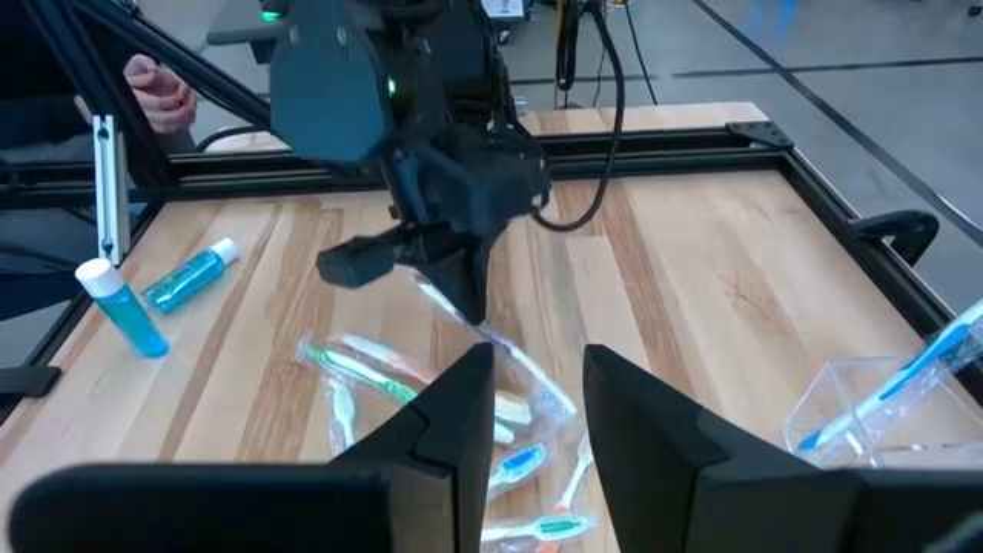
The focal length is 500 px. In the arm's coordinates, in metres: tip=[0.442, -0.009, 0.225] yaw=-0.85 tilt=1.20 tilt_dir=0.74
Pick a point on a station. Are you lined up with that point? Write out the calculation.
Station: at (882, 407)
Where the gripper would land if it went straight down: below the image
Error right in the image ≈ 0.218 m
Error up in the image ≈ 0.101 m
Image right, in the arm's axes = (cos(yaw), sin(yaw)) = (cos(-0.85), sin(-0.85)) = (0.660, -0.751)
Image up, in the arm's axes = (-sin(yaw), cos(yaw)) = (0.751, 0.660)
Move = error right × image right + error up × image up = 0.218 × (0.660, -0.751) + 0.101 × (0.751, 0.660) = (0.220, -0.097) m
New position = tip + move = (0.442, -0.009) + (0.220, -0.097) = (0.662, -0.106) m
Length of the move = √(0.220² + (-0.097)²) = 0.240 m
Lined up (within 0.02 m)? 0.240 ≥ 0.02, so no
